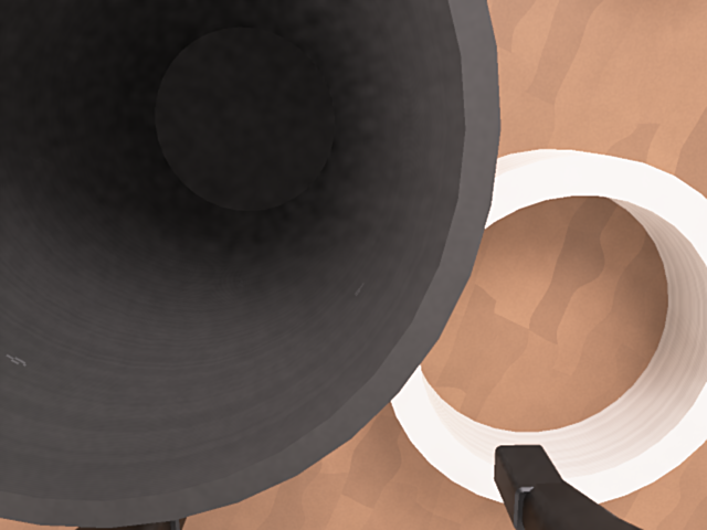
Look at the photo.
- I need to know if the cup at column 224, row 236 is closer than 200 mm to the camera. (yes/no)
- Yes.
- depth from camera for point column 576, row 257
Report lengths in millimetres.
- About 170 mm.
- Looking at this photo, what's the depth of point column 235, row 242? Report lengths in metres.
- About 0.135 m.
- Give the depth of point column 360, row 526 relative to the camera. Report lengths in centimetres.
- About 19.0 cm.
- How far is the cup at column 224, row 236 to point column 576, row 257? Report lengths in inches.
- About 3.9 in.
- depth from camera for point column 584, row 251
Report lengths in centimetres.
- About 17.0 cm.
